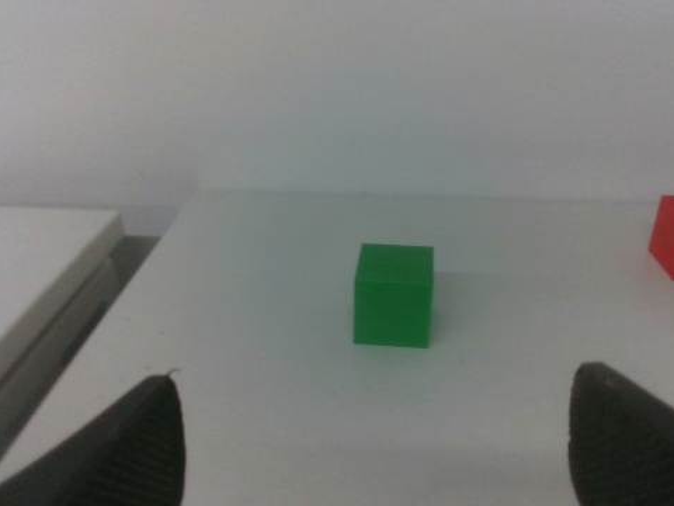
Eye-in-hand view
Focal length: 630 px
(1) Can you estimate how far the point at 608,404 is from the point at 590,307 in cm? Number only.
Solution: 39.1
(2) 60 centimetres: is the point at 275,326 farther than that from the camera? True or false?
Solution: False.
(3) If I'm looking through this camera, how far away is the point at 392,234 in cm? Number only.
Solution: 56.7
(4) Please give distance of the point at 392,234 from the point at 275,326. (in cm) Number only.
Solution: 16.8
